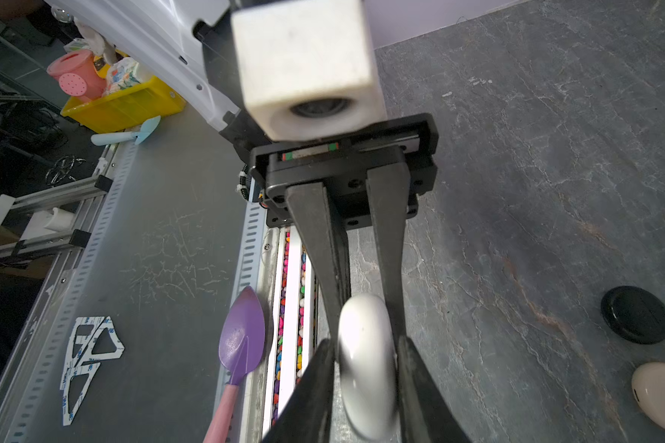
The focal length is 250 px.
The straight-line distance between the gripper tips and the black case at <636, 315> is 30 centimetres.
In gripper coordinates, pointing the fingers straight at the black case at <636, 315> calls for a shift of 26 centimetres right and 11 centimetres down.
